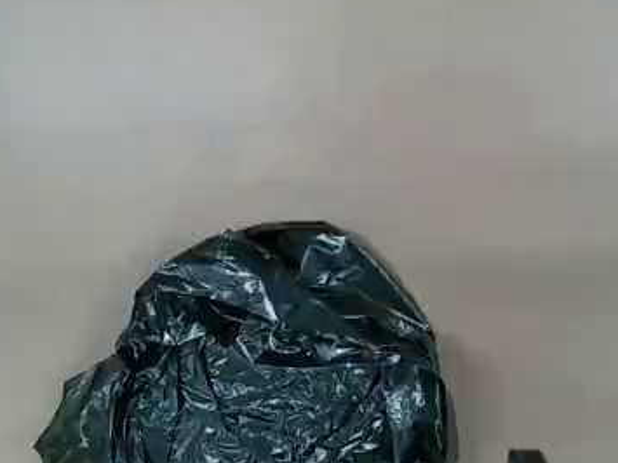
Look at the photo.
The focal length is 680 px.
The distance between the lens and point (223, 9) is 59 centimeters.
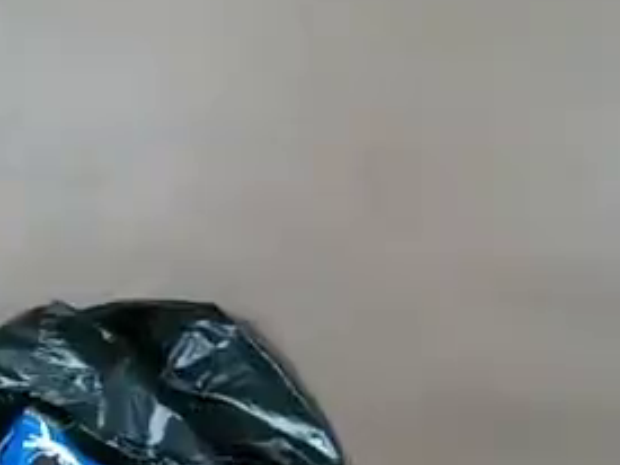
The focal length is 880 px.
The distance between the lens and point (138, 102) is 59 centimeters.
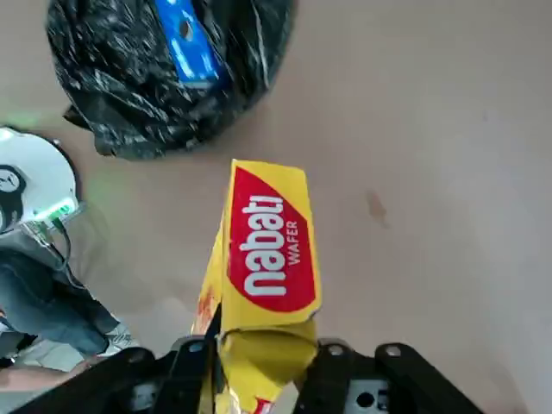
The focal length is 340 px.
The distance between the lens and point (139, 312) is 82 centimeters.
